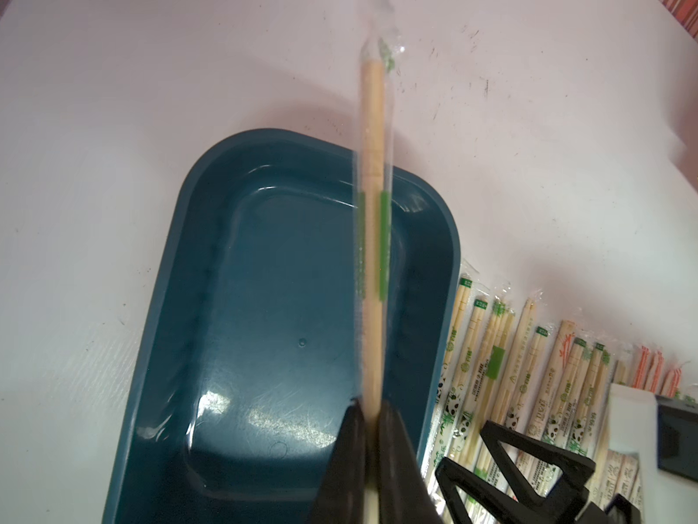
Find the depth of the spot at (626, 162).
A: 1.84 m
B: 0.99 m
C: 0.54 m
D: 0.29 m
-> D
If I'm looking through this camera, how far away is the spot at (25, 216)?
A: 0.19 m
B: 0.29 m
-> A
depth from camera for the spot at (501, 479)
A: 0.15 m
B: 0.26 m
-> B
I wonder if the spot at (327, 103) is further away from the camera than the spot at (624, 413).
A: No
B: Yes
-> B
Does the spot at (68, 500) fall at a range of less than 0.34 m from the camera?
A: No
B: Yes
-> B
